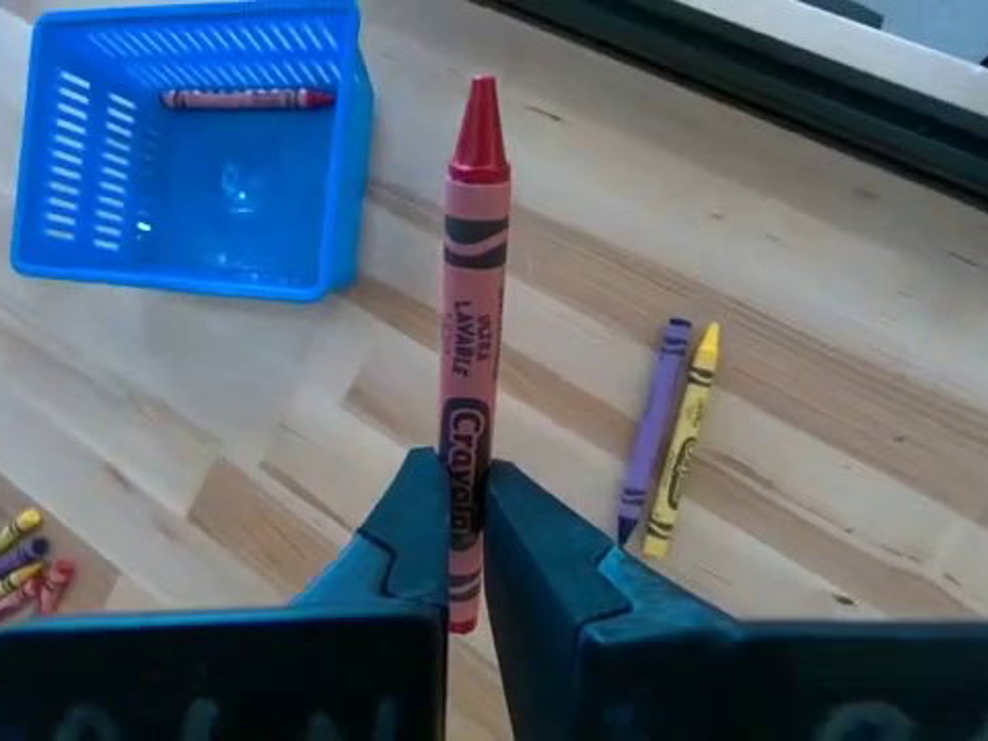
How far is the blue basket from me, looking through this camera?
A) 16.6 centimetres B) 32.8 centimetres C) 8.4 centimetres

B

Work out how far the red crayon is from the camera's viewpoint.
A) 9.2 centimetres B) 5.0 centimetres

A

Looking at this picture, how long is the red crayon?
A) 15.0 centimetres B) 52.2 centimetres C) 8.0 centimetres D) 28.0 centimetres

C

